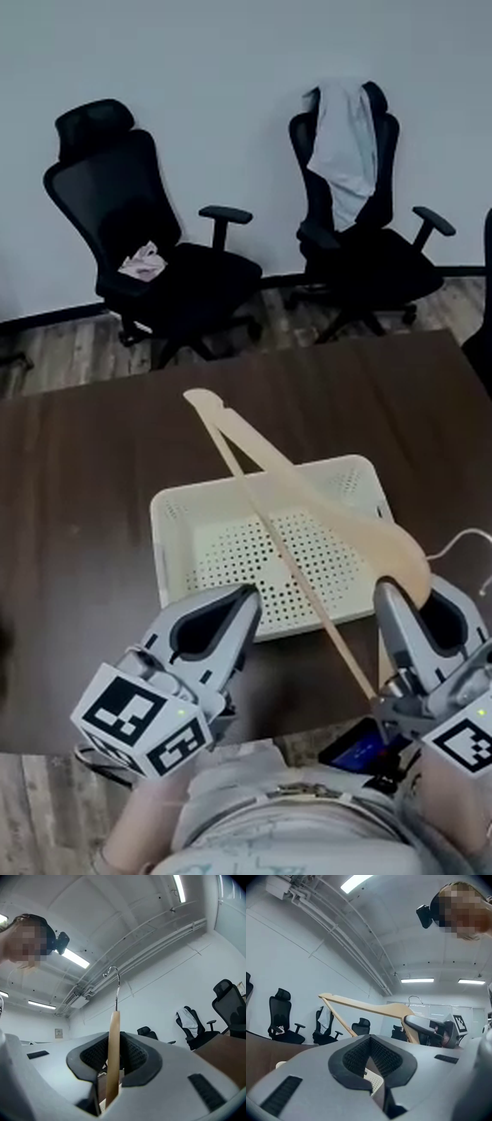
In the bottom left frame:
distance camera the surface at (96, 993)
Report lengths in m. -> 3.134
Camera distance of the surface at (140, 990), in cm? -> 213.9
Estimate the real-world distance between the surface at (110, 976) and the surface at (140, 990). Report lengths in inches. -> 39.2
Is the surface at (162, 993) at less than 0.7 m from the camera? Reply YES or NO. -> NO
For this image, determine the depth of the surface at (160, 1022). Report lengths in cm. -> 164.0
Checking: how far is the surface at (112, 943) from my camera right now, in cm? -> 208.7
